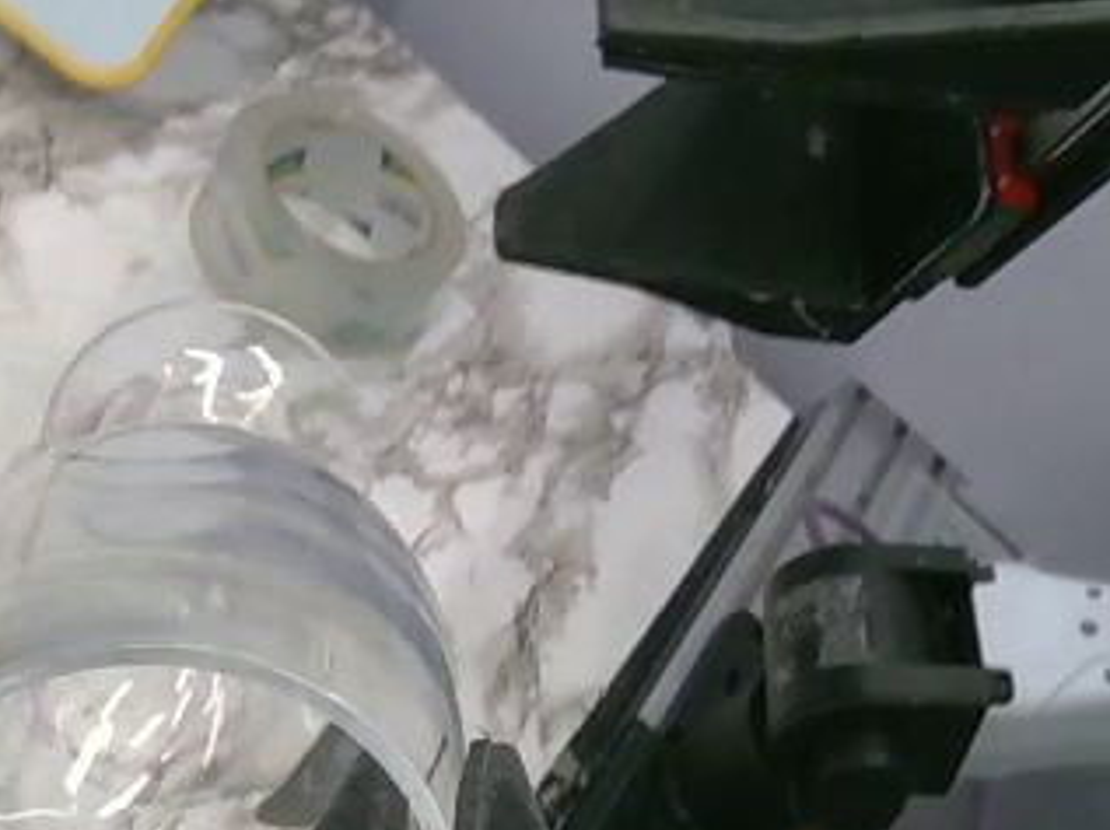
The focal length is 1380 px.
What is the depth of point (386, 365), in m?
0.598
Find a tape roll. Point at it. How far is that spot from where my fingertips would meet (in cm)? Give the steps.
Where the fingertips would meet: pixel (446, 776), depth ≈ 14.9 cm
Tape roll: pixel (330, 225), depth ≈ 59.7 cm
Ahead = object depth - fingertip depth = 59.7 - 14.9 = 44.8 cm
Right of the fingertips ≈ -7.1 cm
Down from the fingertips ≈ -18.3 cm
Distance = √(ahead² + right² + down²) = √(44.8² + (-7.1)² + (-18.3)²) = 48.9 cm
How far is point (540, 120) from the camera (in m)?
0.756
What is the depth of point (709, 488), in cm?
67.0
